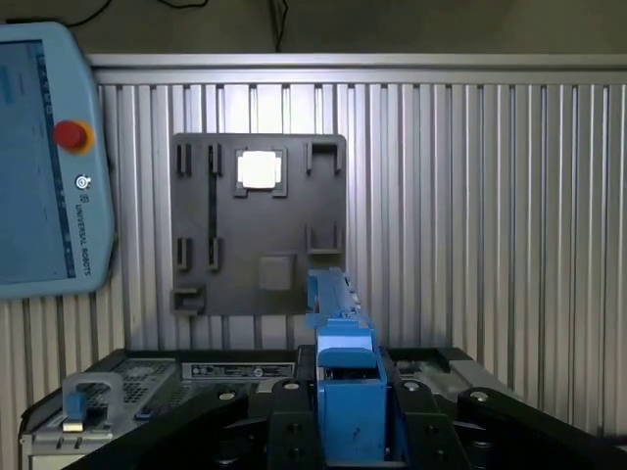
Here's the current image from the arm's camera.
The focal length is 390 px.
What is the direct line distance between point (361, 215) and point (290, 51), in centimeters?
100.9 centimetres
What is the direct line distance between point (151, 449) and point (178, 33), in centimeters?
144.6 centimetres
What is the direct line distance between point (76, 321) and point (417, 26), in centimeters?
131.9 centimetres
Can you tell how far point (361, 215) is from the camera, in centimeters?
46.9 centimetres
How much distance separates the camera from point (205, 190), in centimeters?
45.5 centimetres
